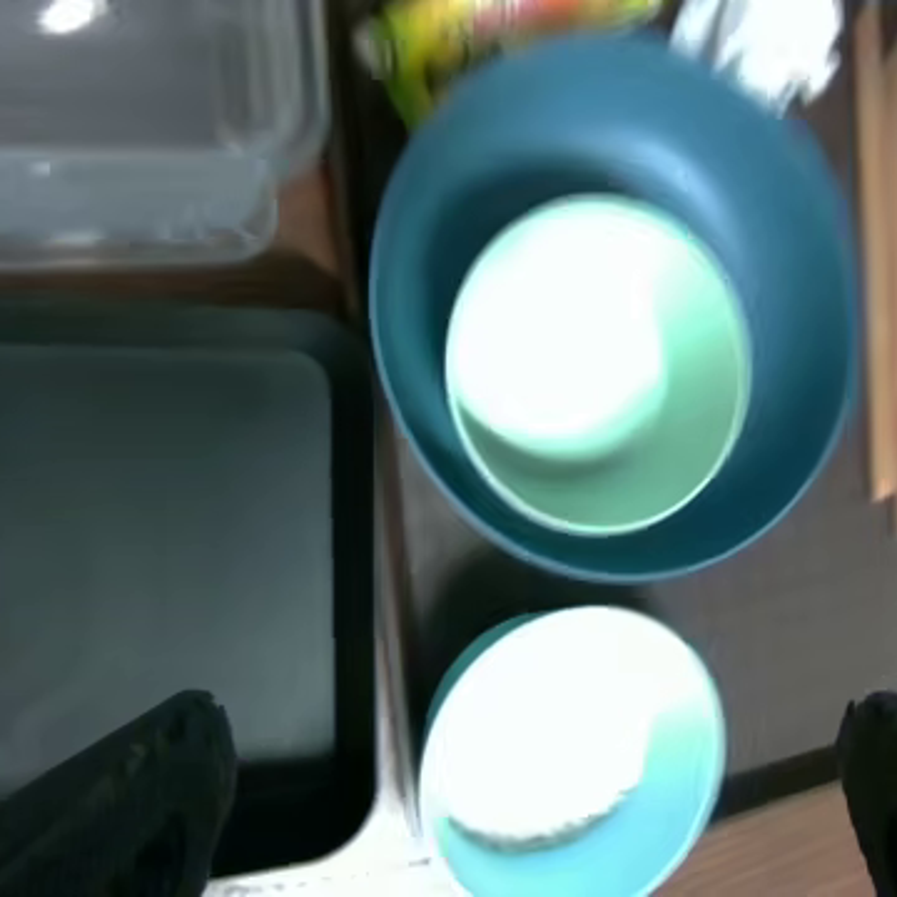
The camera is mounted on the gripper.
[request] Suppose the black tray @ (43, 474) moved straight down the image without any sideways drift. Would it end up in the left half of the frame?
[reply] Yes
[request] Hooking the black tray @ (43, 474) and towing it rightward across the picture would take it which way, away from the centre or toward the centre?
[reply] Toward the centre
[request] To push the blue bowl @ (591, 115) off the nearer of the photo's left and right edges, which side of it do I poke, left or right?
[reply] Left
